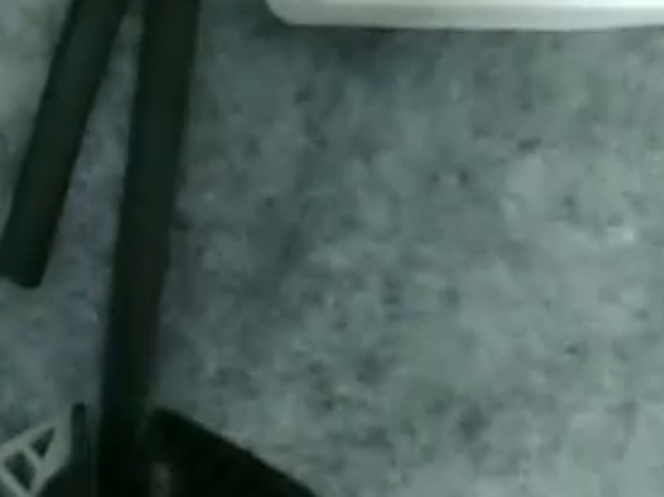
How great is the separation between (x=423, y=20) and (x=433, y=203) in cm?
2.2

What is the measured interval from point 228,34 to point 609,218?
0.154 feet

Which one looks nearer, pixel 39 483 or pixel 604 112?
pixel 39 483

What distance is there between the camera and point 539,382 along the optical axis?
12.8 cm

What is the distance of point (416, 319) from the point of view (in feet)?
0.403

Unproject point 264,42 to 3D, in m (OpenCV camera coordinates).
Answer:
(-0.007, -0.021, 0.112)

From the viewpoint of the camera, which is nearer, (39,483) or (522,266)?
(39,483)

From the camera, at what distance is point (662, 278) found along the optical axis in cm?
12.8

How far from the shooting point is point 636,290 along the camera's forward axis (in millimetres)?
127

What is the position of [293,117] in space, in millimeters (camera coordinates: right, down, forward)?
(-4, -14, 115)

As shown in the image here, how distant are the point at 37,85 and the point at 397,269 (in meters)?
0.043

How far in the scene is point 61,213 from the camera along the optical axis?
11.1cm

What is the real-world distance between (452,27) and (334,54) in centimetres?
1.2

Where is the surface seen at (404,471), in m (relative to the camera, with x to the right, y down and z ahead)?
(0.008, 0.026, 0.127)

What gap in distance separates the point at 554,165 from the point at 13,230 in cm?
5.8

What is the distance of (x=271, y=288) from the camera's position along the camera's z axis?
11.8 centimetres

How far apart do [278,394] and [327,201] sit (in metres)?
0.022

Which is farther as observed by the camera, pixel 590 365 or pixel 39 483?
pixel 590 365

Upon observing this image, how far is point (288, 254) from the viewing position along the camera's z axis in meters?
0.118

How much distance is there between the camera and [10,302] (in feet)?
0.369

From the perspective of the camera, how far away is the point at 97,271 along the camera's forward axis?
11.4 centimetres
